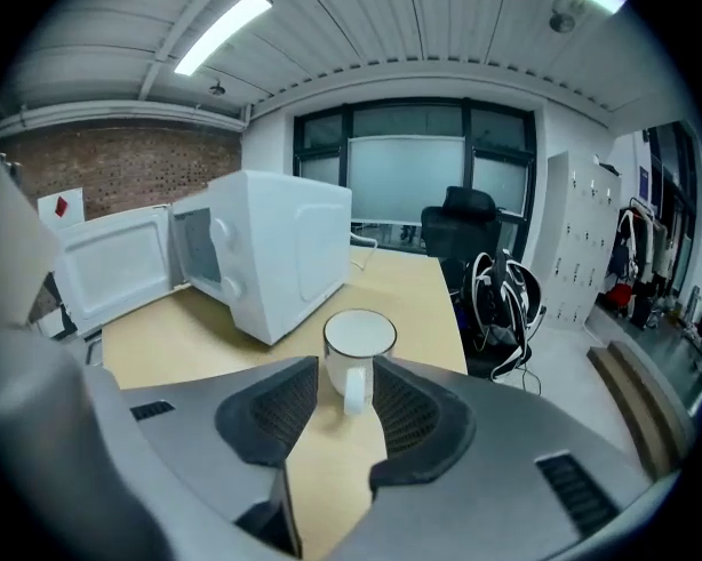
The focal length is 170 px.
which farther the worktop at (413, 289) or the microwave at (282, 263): the worktop
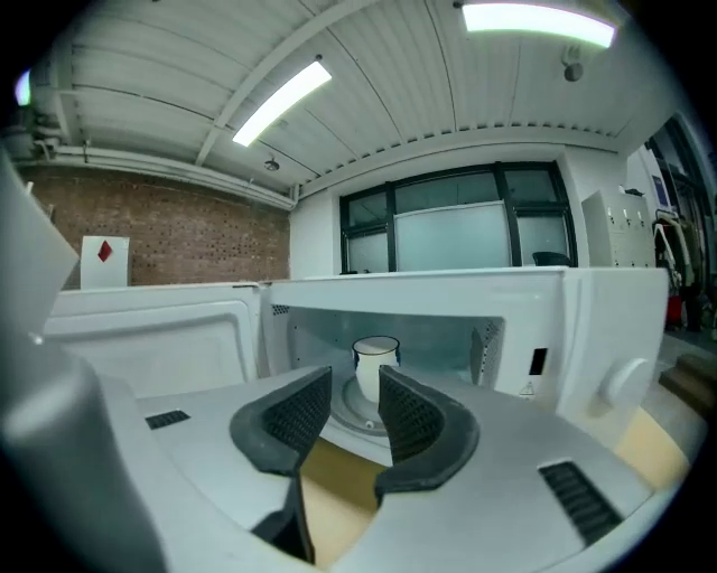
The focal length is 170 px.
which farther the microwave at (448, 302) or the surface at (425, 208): the surface at (425, 208)
